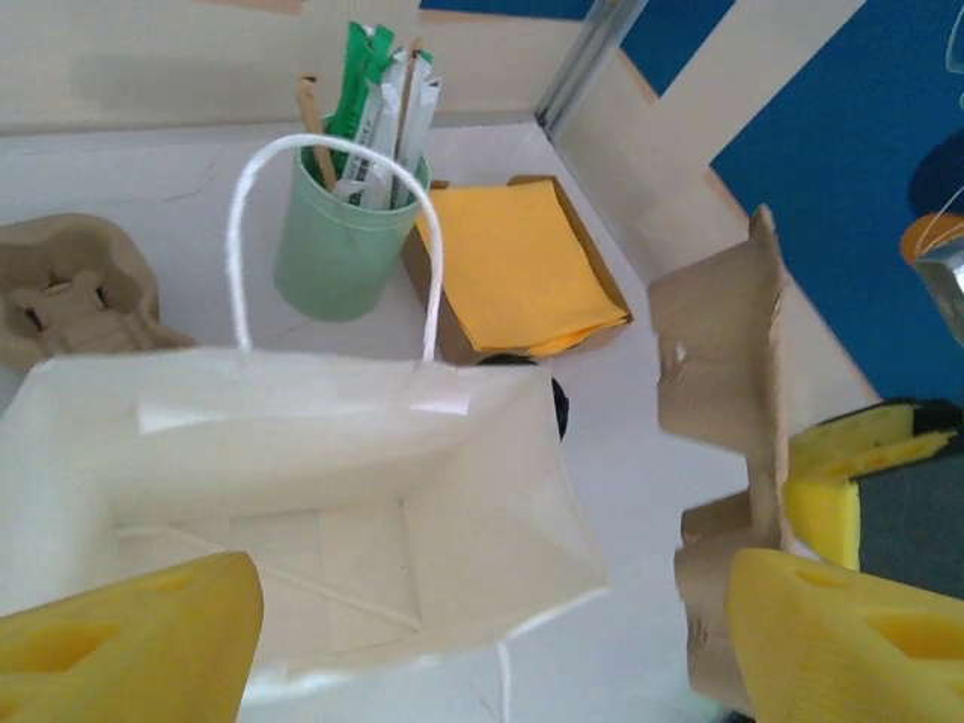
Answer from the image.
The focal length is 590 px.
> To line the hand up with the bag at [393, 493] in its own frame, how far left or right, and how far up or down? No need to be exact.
left 7 centimetres and down 23 centimetres
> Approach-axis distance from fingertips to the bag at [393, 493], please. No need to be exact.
31 centimetres
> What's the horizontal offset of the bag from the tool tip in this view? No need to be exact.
left 7 centimetres
